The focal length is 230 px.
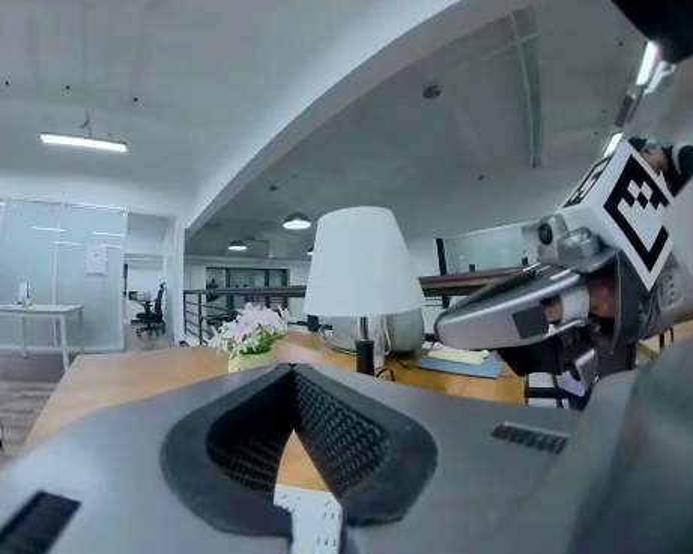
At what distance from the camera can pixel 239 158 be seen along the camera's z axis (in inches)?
79.41

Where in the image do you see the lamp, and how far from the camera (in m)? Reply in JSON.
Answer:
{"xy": [358, 264], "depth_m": 0.338}

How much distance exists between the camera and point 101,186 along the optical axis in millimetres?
2236

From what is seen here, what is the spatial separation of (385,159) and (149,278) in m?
5.154

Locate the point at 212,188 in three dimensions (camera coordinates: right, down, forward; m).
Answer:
(-1.804, -1.211, 2.597)

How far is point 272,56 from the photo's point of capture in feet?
5.479

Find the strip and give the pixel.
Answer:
[308, 535]

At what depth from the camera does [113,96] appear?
1.482m

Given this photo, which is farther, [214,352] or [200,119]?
[200,119]

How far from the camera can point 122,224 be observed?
2.629 m

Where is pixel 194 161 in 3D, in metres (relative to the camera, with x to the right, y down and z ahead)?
(-2.869, -2.233, 3.394)

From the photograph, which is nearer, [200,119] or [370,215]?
[370,215]

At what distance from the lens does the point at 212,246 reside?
15.499ft

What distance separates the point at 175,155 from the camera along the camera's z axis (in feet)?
10.188

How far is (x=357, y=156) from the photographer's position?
328.0 centimetres

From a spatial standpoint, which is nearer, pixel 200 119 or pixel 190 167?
pixel 200 119

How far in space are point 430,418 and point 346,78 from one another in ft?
5.231

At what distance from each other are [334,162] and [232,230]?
10.258 ft

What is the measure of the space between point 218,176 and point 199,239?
277.7 cm
